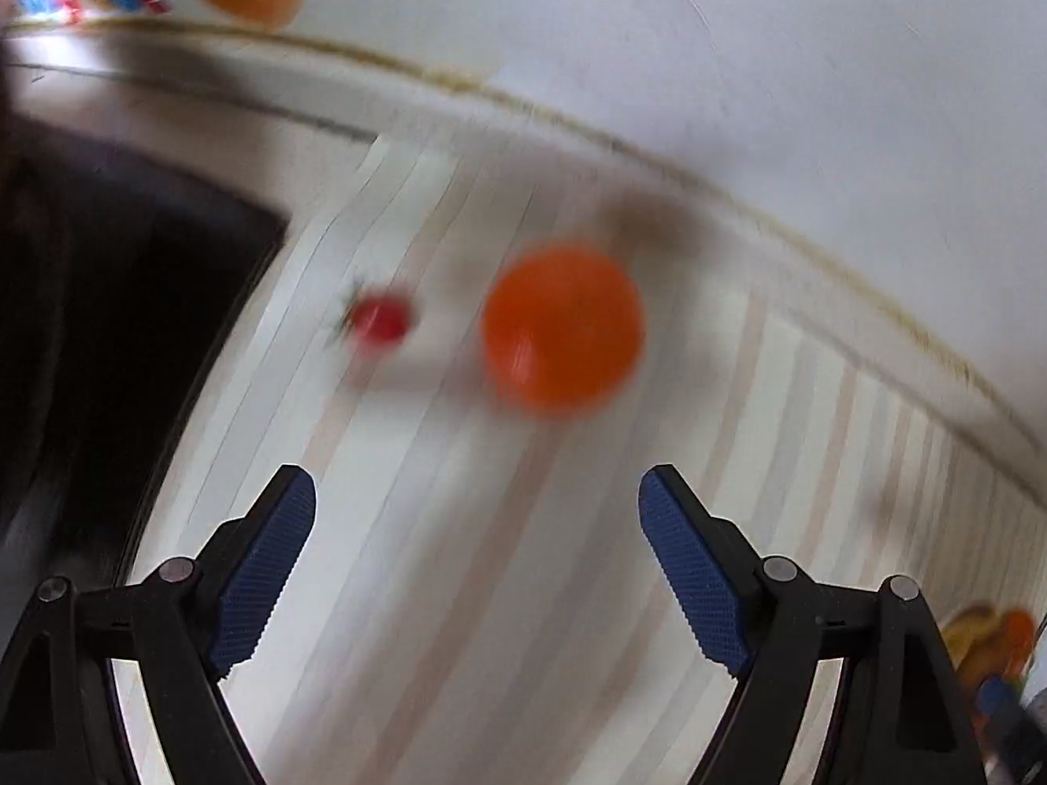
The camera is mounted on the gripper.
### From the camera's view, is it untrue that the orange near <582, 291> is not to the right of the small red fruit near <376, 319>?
Yes

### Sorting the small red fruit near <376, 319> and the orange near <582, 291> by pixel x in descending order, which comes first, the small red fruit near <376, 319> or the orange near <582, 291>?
The orange

